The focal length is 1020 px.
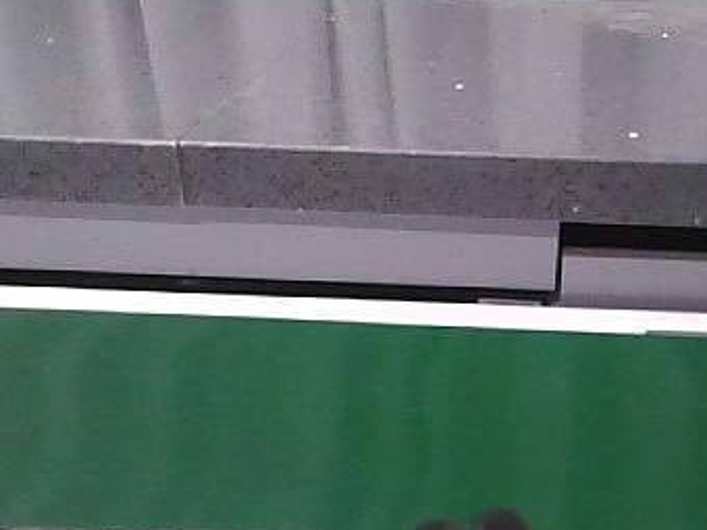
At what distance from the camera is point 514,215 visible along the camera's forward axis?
58.3cm

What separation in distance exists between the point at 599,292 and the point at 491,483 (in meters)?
0.309

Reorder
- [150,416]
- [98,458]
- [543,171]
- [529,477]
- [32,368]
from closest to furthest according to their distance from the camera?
[529,477] → [98,458] → [150,416] → [32,368] → [543,171]

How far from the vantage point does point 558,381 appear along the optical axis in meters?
0.382

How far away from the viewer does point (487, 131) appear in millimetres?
612

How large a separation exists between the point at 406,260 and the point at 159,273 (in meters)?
0.154

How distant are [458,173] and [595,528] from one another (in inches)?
12.12

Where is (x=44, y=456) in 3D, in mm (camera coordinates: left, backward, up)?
(101, -350, -64)

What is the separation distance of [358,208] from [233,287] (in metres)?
0.102

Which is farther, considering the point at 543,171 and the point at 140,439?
the point at 543,171

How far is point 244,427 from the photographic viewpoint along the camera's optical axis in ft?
1.186

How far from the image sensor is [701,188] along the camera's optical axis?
55.4 cm

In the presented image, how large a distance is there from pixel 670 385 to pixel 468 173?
0.748 ft

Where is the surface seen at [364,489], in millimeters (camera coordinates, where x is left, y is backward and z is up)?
(-4, -325, -72)

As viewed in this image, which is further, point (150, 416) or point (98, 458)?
point (150, 416)

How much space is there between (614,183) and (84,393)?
0.314 metres

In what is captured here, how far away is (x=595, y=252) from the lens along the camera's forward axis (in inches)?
23.62

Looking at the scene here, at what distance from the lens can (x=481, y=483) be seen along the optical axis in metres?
0.324

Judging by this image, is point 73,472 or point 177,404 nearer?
point 73,472

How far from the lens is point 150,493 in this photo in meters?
0.327

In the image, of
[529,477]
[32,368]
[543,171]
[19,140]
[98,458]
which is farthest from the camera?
[19,140]

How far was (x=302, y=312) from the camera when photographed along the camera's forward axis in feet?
2.013

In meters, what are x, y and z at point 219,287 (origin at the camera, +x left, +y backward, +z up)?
(0.082, -0.647, -0.015)
